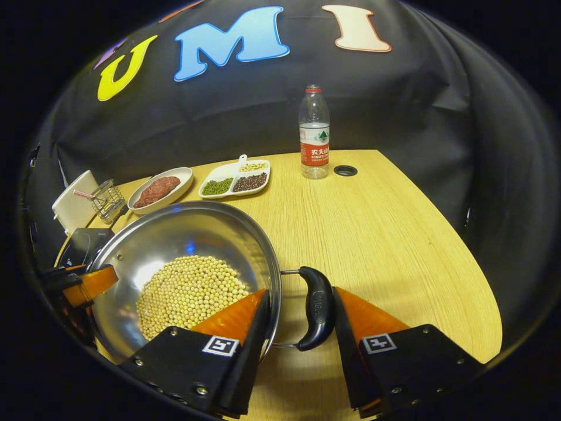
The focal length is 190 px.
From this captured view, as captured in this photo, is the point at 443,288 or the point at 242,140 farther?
the point at 242,140

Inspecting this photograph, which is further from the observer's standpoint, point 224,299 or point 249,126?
point 249,126

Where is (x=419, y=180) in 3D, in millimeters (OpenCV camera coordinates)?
(443, -112, 473)

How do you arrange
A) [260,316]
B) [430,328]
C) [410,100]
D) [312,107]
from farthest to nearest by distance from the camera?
[410,100]
[312,107]
[260,316]
[430,328]

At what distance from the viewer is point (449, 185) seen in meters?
0.42

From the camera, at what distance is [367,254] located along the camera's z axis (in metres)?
0.21

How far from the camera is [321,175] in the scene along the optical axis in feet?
1.24

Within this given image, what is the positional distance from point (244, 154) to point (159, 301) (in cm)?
48.9

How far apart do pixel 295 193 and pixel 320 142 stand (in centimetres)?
12.3

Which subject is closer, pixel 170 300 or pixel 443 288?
pixel 443 288

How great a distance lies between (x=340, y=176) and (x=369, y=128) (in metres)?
0.23

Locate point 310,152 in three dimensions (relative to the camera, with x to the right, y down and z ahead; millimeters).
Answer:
(58, -129, 350)

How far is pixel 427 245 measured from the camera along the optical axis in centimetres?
19.9

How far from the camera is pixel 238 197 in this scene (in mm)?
372

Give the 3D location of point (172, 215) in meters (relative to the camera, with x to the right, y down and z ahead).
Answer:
(-0.155, 0.007, 0.238)

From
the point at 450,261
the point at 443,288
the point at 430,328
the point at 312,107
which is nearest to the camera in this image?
the point at 430,328

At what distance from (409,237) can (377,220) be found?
6.0 cm

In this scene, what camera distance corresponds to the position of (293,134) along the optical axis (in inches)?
19.39

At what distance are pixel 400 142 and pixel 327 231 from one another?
1.412 ft

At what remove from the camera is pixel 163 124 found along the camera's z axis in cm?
46.7

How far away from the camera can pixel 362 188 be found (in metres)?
0.33

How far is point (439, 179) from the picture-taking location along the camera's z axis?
43.8 centimetres

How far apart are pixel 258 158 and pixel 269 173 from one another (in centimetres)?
15.7
